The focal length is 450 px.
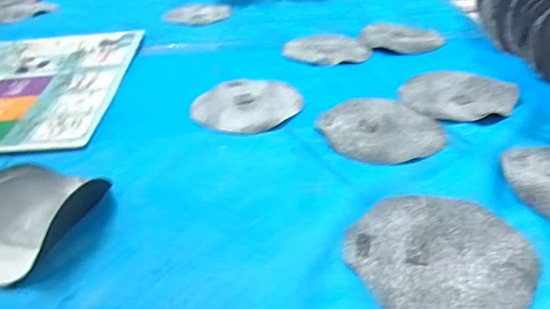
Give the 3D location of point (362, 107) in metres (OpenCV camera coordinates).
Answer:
(0.113, -0.060, 0.580)

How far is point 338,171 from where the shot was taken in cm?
47.1

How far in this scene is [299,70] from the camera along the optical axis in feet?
2.23

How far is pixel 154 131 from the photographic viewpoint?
22.10 inches

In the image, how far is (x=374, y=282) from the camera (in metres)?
0.35

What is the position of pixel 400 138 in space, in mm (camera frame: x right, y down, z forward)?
(144, -19, 517)

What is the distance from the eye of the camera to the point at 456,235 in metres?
0.39

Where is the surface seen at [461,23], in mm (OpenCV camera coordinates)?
(351, -245, 841)

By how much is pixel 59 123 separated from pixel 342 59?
42.0 cm

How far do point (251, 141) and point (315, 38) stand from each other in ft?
1.14

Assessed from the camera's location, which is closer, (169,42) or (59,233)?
(59,233)

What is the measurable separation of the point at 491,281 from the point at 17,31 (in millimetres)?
891

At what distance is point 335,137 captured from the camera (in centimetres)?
52.3

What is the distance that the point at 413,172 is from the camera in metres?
0.47

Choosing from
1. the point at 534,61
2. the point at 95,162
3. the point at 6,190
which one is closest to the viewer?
the point at 6,190

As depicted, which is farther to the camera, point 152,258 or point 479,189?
point 479,189

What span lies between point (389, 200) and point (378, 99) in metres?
0.21

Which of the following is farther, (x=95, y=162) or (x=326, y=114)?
(x=326, y=114)

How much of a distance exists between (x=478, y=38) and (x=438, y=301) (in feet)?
1.84

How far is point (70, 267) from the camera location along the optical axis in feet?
1.27

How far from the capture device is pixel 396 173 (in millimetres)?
466

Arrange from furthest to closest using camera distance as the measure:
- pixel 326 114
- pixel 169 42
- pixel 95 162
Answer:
pixel 169 42 → pixel 326 114 → pixel 95 162

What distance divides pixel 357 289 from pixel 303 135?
225mm
